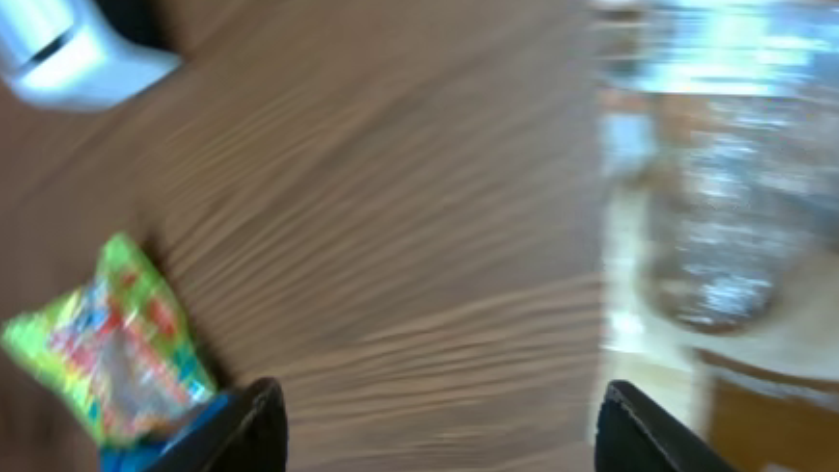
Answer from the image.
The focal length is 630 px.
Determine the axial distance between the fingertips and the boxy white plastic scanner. The gripper's remaining advance to be level with the boxy white plastic scanner is 297 millimetres.
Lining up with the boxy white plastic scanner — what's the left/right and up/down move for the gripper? In its own frame, the gripper should go toward the boxy white plastic scanner by 224 millimetres left and 4 millimetres up.
